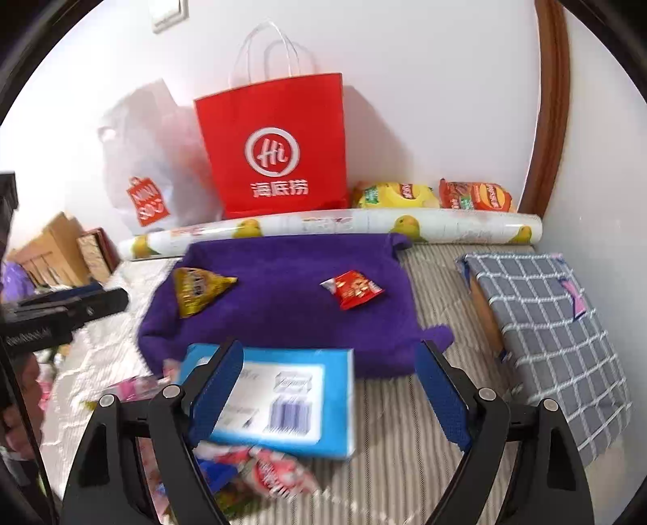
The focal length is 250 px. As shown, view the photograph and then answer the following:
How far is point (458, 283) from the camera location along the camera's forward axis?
33.0 centimetres

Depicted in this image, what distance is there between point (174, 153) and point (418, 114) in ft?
1.488

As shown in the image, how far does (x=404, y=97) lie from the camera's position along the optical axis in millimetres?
367

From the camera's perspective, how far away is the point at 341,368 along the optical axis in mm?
188

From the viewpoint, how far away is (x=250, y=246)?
0.380 meters

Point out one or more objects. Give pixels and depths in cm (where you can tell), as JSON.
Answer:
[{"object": "purple towel", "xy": [283, 323], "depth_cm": 29.5}, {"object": "red paper bag", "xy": [275, 149], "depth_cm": 34.0}, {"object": "small red packet", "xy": [354, 289], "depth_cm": 30.0}, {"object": "blue box", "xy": [283, 400], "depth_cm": 17.0}, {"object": "checked cloth-covered block", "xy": [541, 331]}, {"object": "yellow snack packet", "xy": [198, 290], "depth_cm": 30.2}]

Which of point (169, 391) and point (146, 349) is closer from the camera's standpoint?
point (169, 391)

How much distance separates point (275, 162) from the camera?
14.04 inches

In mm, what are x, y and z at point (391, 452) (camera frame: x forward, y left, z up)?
(178, -57, -162)

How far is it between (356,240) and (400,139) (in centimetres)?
24.6

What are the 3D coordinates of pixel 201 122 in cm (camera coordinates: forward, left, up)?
(30.0, 19.9, 23.9)

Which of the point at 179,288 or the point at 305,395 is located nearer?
the point at 305,395

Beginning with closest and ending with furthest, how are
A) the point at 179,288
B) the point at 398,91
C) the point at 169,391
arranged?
the point at 169,391 < the point at 179,288 < the point at 398,91

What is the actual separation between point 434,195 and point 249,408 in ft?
1.694

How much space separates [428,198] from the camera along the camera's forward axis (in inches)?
17.13

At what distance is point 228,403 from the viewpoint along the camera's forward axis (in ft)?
0.549

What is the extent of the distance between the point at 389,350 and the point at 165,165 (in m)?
0.431

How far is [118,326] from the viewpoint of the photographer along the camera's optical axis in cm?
30.1
